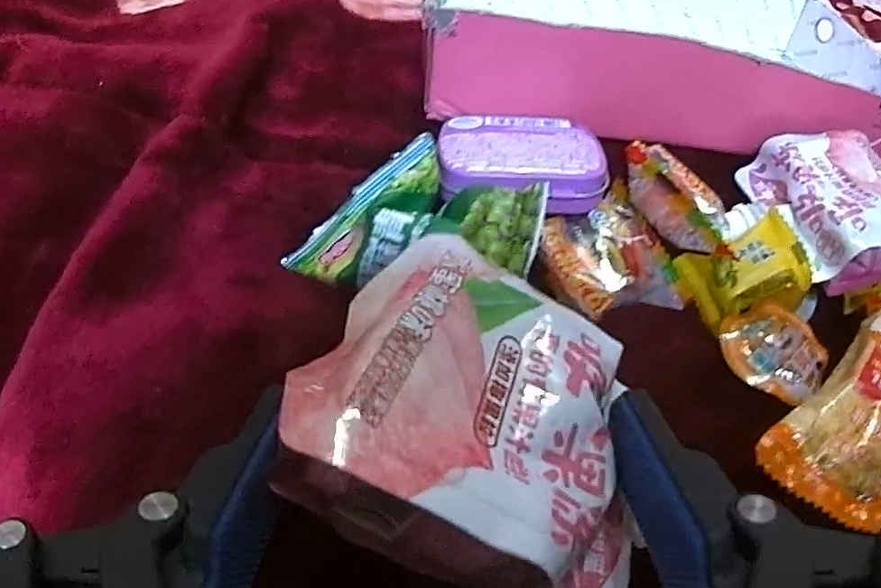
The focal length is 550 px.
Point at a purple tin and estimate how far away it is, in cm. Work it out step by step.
Pixel: (522, 169)
Edge pixels: (439, 161), (608, 168)
Size in the image = √((608 − 439)² + (168 − 161)²) = 169 px
Real size ≈ 5.6 cm
Distance from the camera = focal length × real size / size in the image = 550 × 5.6 / 169 = 18.2 cm
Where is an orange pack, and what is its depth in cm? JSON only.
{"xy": [864, 411], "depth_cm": 11.5}
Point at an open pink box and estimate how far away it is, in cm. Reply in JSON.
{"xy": [656, 59], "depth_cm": 18.6}
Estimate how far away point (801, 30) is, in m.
0.32
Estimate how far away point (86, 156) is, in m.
0.17
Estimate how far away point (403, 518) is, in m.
0.08
